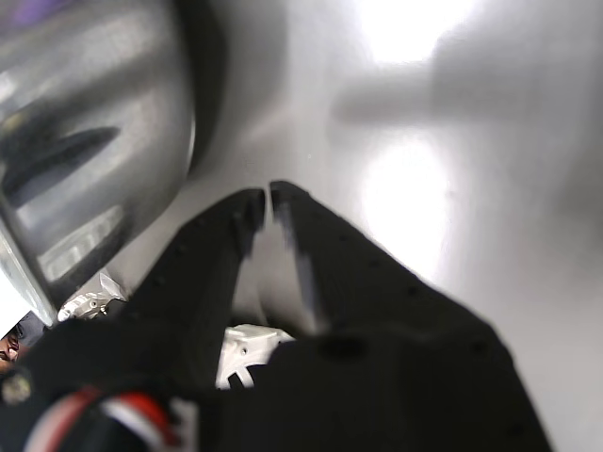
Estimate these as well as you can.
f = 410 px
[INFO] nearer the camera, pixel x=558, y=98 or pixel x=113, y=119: Pixel x=558, y=98.
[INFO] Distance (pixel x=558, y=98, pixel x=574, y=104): 0.5 cm.
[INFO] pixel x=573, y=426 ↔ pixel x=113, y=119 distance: 25.0 cm.
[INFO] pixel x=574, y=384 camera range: 13.4 cm.
